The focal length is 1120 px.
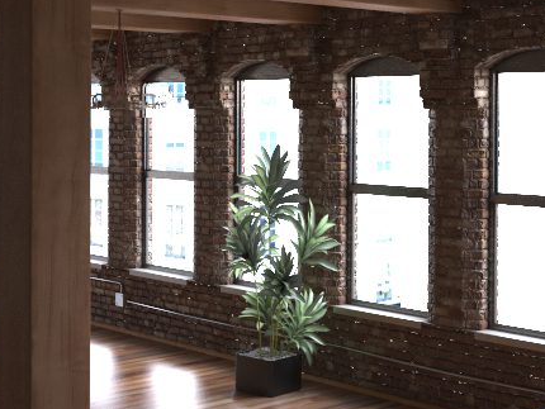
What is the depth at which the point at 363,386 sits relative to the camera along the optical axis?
963cm

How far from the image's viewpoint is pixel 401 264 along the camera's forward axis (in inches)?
373

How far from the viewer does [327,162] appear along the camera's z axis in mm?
9818

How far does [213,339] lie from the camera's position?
1100 centimetres

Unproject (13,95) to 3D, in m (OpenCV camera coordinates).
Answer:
(-1.04, -0.44, 4.44)

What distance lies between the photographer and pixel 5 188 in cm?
452

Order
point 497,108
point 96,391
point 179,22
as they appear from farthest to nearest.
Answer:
point 179,22, point 96,391, point 497,108

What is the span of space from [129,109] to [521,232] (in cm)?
309

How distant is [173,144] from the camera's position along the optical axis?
1162cm

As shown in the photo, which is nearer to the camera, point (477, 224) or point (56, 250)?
point (56, 250)

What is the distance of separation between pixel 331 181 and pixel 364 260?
73 cm

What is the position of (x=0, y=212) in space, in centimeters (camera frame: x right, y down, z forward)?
(-111, 3, 455)

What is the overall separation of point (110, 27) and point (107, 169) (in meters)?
2.72

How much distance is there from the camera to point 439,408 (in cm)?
906

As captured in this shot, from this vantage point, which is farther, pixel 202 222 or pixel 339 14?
pixel 202 222

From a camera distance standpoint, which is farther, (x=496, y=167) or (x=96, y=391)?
(x=96, y=391)

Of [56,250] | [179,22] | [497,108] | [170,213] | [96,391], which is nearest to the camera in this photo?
[56,250]

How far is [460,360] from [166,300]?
143 inches

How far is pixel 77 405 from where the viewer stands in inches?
182

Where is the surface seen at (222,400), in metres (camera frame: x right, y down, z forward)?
(-0.41, 1.60, 9.29)

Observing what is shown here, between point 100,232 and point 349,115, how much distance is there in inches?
156

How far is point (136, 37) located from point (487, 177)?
4459 millimetres

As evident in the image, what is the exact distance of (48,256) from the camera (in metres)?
4.46
